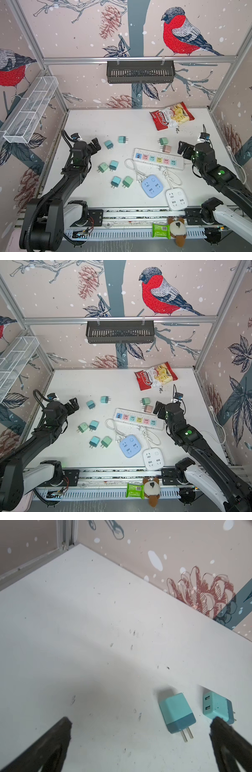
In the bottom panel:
The approach-axis offset between the TCP and the teal plug at <177, 713> is 8.4 cm.
To center on the teal plug at <177, 713>, the arm must translate right.
